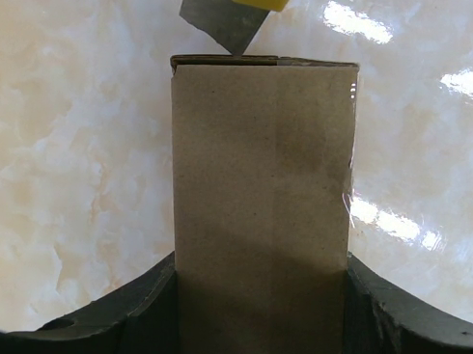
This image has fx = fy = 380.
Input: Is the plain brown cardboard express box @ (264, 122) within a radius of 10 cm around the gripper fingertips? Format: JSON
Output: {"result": true}
